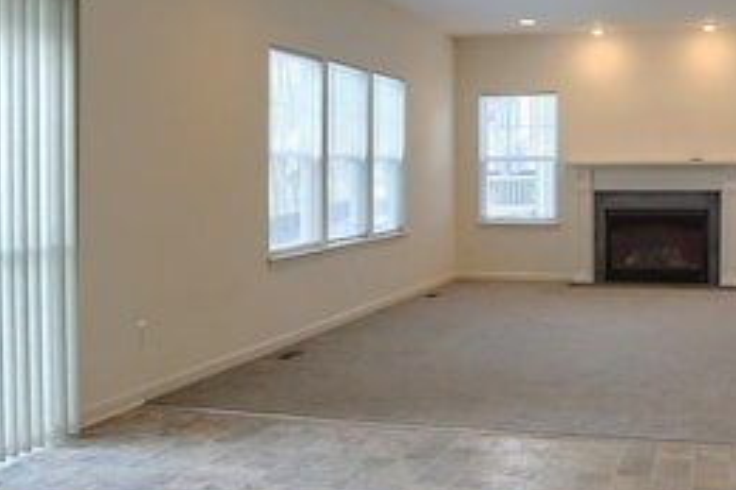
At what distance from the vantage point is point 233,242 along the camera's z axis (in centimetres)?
677

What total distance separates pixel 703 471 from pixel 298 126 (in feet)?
13.3

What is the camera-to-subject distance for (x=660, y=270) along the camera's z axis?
12.3 metres

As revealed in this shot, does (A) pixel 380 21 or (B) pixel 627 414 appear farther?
(A) pixel 380 21

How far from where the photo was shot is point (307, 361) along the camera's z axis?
712 centimetres

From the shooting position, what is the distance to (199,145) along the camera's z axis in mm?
6276

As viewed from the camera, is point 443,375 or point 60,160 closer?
point 60,160

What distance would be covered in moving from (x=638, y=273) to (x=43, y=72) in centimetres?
875

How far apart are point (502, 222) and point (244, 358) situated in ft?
20.2

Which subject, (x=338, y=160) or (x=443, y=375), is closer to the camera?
(x=443, y=375)

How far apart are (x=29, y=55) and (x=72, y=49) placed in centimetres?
33

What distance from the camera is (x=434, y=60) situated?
11587 millimetres

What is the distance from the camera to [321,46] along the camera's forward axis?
26.7 feet

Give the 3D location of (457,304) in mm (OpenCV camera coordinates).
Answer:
(777, 514, 10196)

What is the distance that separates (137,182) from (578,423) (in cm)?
246

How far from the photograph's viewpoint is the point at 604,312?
9739mm

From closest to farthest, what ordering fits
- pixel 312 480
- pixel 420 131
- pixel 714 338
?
pixel 312 480
pixel 714 338
pixel 420 131

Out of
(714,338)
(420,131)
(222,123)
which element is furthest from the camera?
(420,131)

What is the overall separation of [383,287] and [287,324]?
2.39m

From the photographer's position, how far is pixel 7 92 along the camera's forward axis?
4.48m

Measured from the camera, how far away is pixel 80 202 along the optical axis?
504 centimetres

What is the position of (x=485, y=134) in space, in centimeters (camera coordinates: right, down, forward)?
(130, -126, 1267)

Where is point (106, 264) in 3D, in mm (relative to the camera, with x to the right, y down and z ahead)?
(-1265, 95, 5298)
